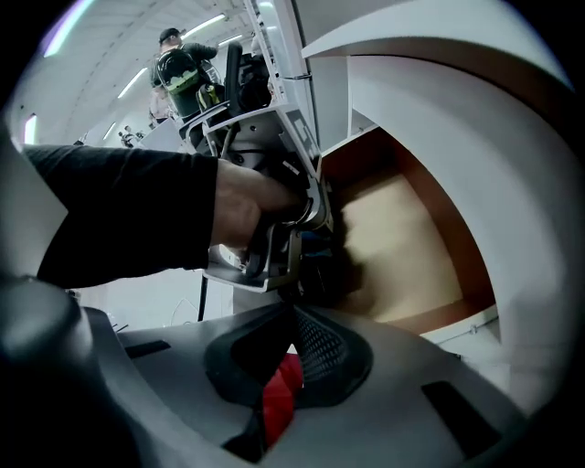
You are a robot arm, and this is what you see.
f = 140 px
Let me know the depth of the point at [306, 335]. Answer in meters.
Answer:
Depth: 0.068m.
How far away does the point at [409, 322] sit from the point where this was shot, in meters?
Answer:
Around 0.147m.
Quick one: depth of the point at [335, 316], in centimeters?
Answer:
About 6.5cm.
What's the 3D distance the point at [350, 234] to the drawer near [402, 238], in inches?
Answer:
That's roughly 3.6in.
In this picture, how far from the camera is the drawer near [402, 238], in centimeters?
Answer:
19.2cm.
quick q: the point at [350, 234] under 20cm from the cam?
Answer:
No.
